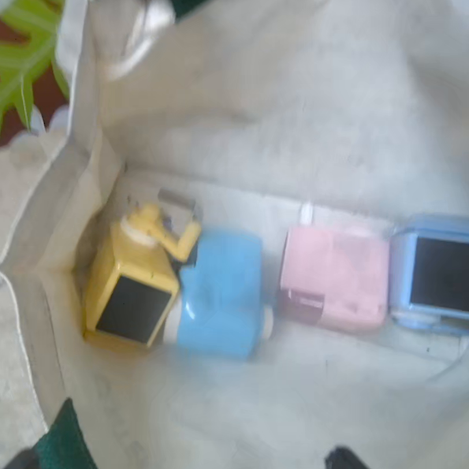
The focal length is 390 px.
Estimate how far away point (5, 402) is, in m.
0.303
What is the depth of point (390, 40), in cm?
22.9
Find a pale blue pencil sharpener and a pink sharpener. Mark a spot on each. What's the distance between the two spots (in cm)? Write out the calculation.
Pale blue pencil sharpener: pixel (217, 321), depth ≈ 26.8 cm
Pink sharpener: pixel (332, 292), depth ≈ 28.9 cm
Gap across the image ≈ 8.9 cm
Depth gap = 28.9 - 26.8 = 2.1 cm
Total distance = sqrt(gap across the image^2 + depth gap^2) = sqrt(8.9^2 + 2.1^2) = 9.1 cm
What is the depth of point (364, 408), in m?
0.275
